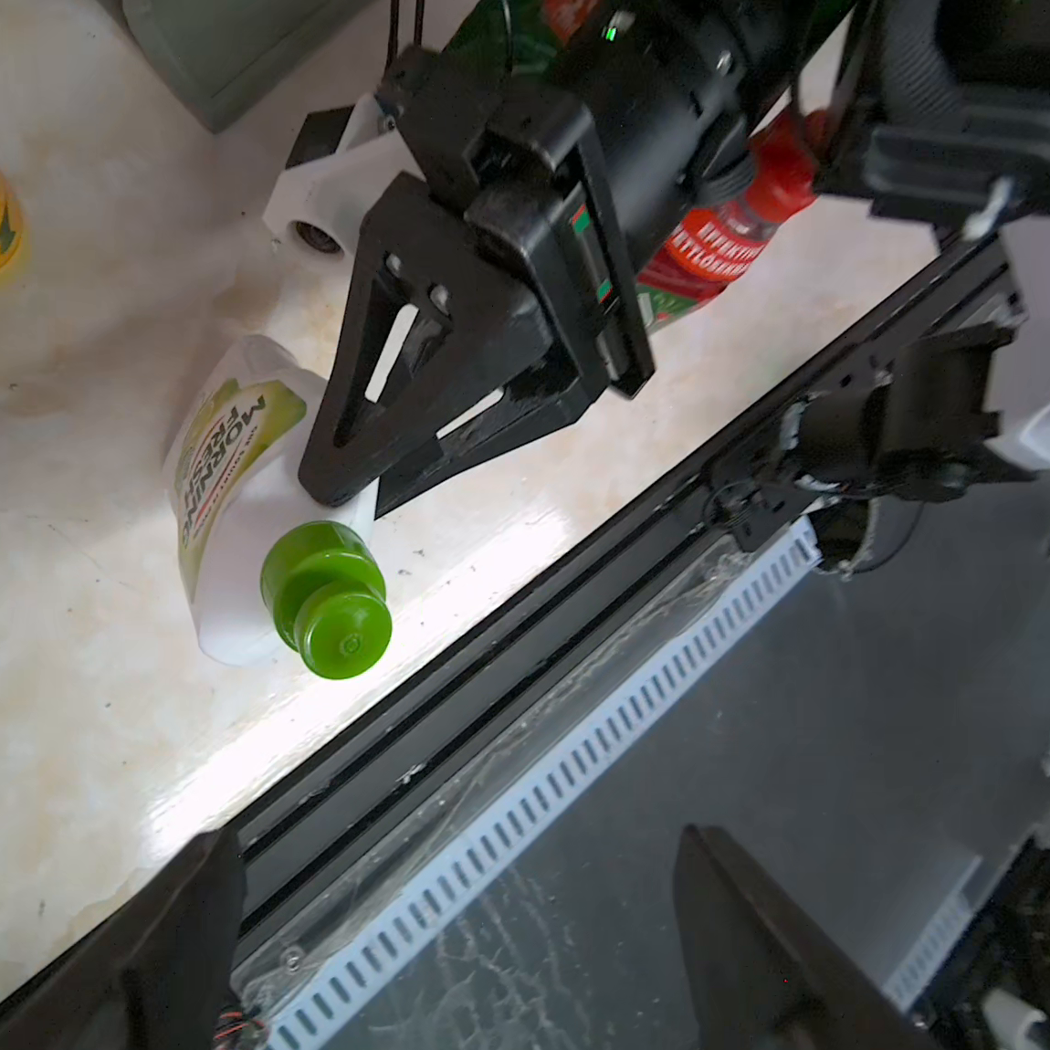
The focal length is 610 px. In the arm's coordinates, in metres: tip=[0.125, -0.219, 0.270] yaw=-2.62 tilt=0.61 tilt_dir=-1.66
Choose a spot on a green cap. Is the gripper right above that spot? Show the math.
Green cap: at (329, 603)
Where the gripper would land: (279, 630)
Offset right in the picture ≈ -0.008 m, after correcting for the viewing angle (in raw pixels, the point is right of the landing spot)
Offset up in the picture ≈ 0.034 m
Picture right, in the arm's axes = (cos(yaw), sin(yaw)) = (cos(-2.62), sin(-2.62)) = (-0.867, -0.498)
Picture up, in the arm's axes = (-sin(yaw), cos(yaw)) = (0.498, -0.867)
Move = offset right × picture right + offset up × picture up = -0.008 × (-0.867, -0.498) + 0.034 × (0.498, -0.867) = (0.024, -0.025) m
Goal = tip + move = (0.125, -0.219) + (0.024, -0.025) = (0.149, -0.244) m
Length of the move = √(0.024² + (-0.025)²) = 0.035 m
Lined up (within 0.02 m)? 0.035 ≥ 0.02, so no
